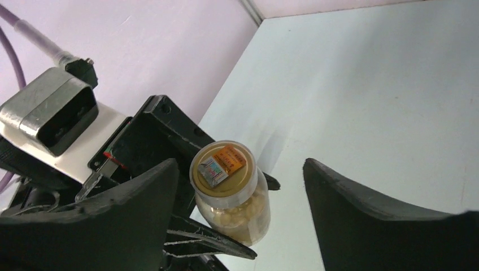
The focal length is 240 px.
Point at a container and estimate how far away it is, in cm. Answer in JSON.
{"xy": [226, 177], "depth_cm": 13.9}
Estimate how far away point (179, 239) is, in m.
0.18
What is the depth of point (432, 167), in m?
0.38
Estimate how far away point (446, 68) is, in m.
0.43
